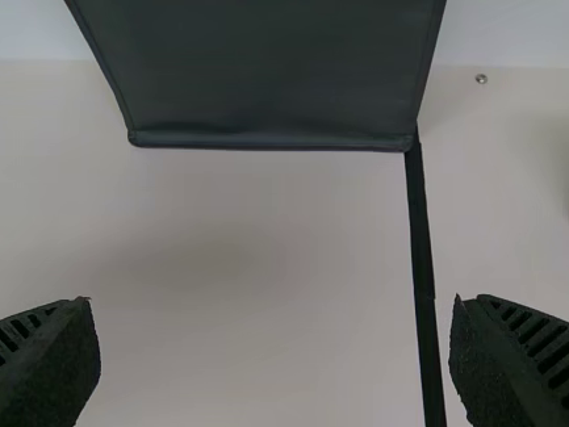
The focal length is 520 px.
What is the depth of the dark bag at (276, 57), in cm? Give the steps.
Actual span ≈ 28.7 cm
Edges: (96, 57), (431, 57)
Apparent span = 431 − 96 = 335 px
Depth = focal length × actual span ÷ apparent span = 520 × 28.7 ÷ 335 = 44.5 cm
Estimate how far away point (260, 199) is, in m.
0.512
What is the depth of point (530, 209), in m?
0.512
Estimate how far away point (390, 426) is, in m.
0.421
